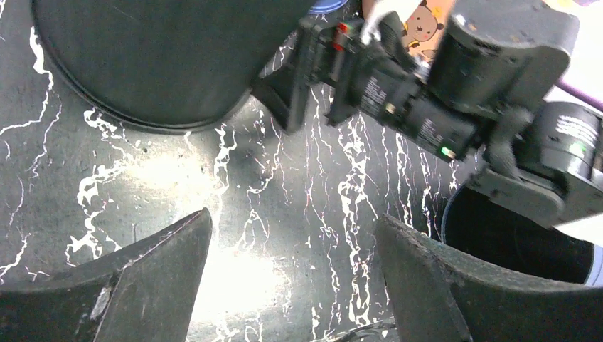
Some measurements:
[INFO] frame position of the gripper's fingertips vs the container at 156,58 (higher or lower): Lower.
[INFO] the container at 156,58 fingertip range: 190 mm.
